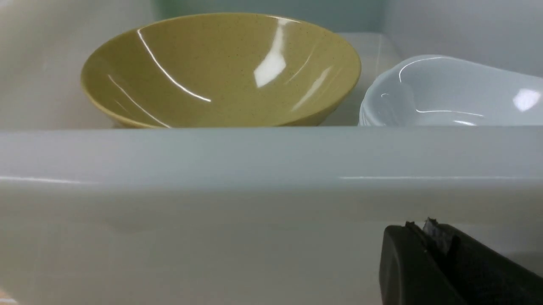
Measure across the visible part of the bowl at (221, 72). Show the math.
Real size ≈ 21.7 cm
Edges: (80, 72), (361, 68)
Size in the image = √((361 − 80)² + (72 − 68)²) = 281 px
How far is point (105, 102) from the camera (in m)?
0.285
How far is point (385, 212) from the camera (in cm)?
12.4
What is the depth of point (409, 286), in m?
0.085
